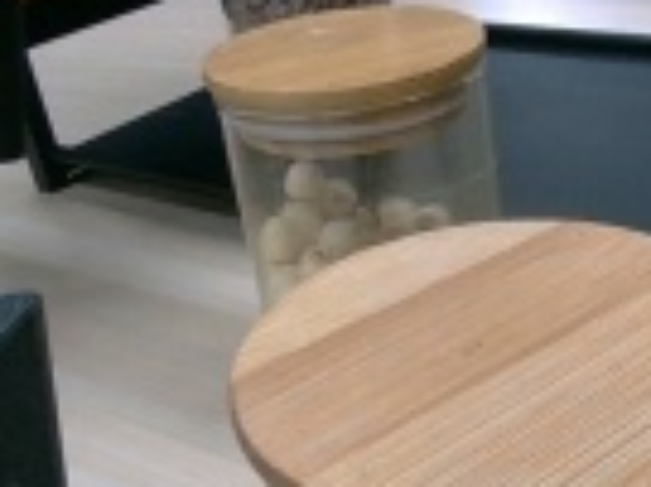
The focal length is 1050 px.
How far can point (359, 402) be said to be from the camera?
13.8 cm

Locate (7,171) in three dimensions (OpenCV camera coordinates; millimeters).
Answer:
(-140, -32, 494)

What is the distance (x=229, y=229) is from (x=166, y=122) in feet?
0.391

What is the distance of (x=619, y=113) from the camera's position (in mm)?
428

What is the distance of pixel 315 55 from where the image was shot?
27.7 centimetres

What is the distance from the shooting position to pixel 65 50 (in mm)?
701

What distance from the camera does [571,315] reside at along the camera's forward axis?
0.148 meters

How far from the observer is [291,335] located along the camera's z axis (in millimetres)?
155

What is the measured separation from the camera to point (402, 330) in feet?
0.496

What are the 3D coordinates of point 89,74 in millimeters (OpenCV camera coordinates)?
(-133, -97, 630)

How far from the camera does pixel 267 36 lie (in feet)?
0.983

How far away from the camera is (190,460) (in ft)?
0.878

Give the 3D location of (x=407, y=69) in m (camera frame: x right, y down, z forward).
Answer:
(0.021, -0.042, 0.255)
